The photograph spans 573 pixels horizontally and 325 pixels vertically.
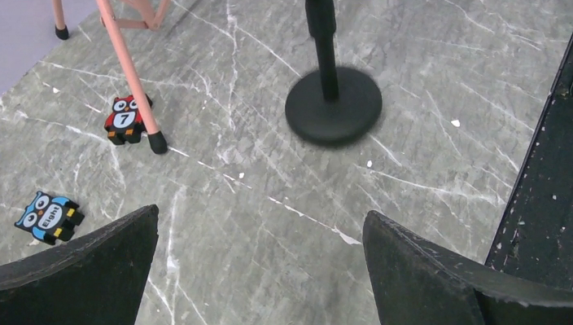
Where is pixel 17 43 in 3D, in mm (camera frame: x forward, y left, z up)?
(550, 432, 191)

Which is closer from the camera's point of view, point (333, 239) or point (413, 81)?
point (333, 239)

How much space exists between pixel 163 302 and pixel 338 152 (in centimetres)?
24.3

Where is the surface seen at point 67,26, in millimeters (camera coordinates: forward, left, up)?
(603, 382, 237)

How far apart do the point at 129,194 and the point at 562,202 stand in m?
0.452

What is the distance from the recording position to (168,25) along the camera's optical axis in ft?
1.869

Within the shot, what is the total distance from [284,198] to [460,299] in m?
0.309

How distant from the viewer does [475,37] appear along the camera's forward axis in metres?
0.451

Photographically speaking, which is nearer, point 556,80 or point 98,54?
point 556,80

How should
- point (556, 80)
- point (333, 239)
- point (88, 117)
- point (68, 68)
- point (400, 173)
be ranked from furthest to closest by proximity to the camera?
point (68, 68) → point (88, 117) → point (556, 80) → point (400, 173) → point (333, 239)

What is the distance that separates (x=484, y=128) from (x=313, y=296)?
0.254 metres

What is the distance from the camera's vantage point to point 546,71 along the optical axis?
409mm

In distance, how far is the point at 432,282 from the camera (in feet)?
0.278

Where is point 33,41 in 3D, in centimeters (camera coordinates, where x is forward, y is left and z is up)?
(56.9, 42.0, 20.1)

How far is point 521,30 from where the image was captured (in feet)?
1.460

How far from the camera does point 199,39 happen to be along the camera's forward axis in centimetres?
53.9

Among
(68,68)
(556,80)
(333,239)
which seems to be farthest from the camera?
(68,68)

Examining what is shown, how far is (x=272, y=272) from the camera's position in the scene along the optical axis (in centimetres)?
34.0

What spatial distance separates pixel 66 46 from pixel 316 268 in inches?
22.15

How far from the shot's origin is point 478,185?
35.2 cm

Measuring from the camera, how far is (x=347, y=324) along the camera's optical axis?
307mm

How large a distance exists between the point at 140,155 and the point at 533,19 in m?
0.521

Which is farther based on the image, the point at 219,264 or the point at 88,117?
the point at 88,117
